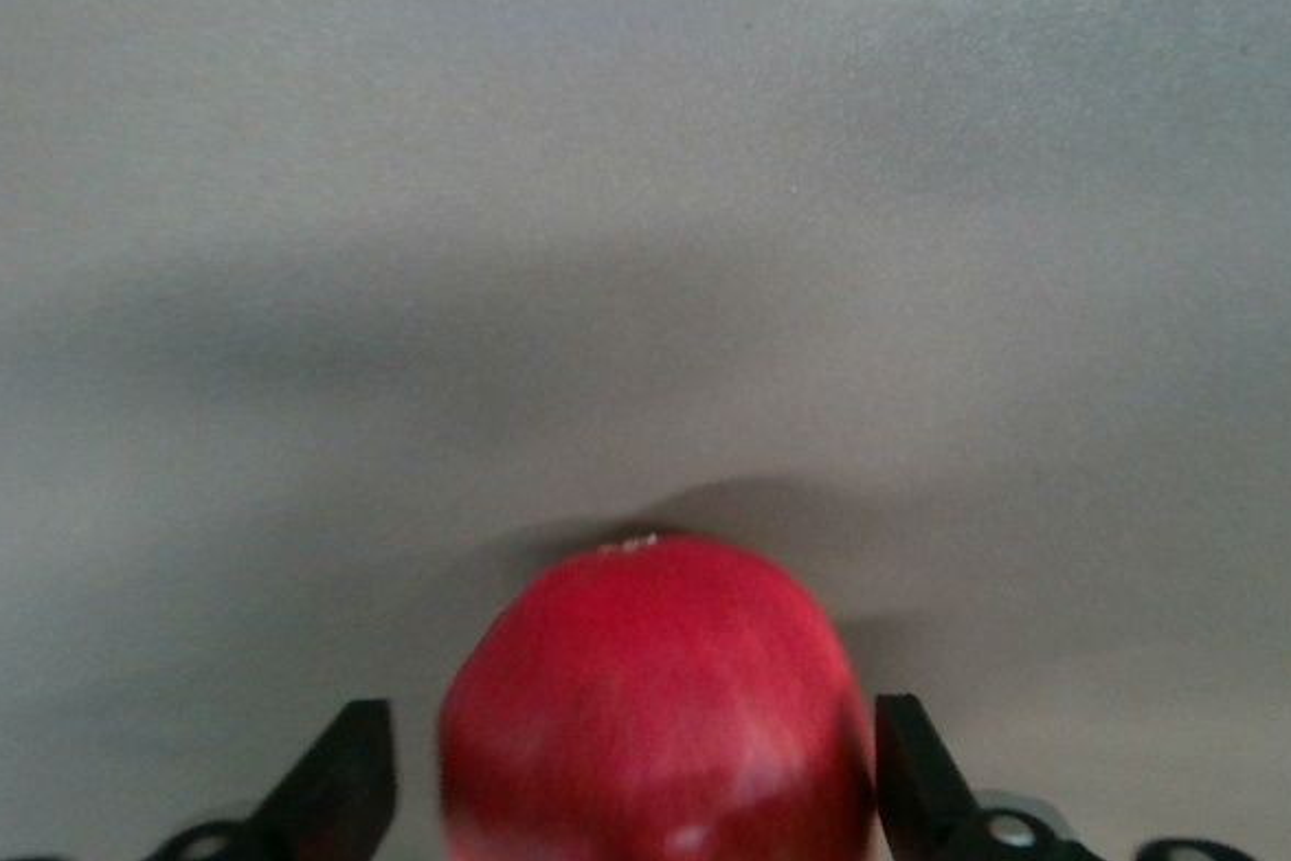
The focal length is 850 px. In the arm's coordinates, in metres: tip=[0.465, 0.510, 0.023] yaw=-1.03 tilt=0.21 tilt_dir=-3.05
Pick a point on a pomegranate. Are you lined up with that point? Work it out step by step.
Pomegranate: pixel (653, 734)
Spot straight below the gripper: (634, 716)
Error right in the image: about 0.008 m
Error up in the image: about 0.022 m (measured parallel to the ground, though from here the point appears below the landing spot)
Image right, in the arm's axes = (cos(yaw), sin(yaw)) = (cos(-1.03), sin(-1.03)) = (0.515, -0.857)
Image up, in the arm's axes = (-sin(yaw), cos(yaw)) = (0.857, 0.515)
Move = error right * image right + error up * image up = 0.008 * (0.515, -0.857) + 0.022 * (0.857, 0.515) = (0.023, 0.004) m
Target = tip + move = (0.465, 0.510) + (0.023, 0.004) = (0.488, 0.514) m
Length of the move = sqrt(0.023^2 + 0.004^2) = 0.023 m
Lined up (within 0.02 m)? 0.023 >= 0.02, so no
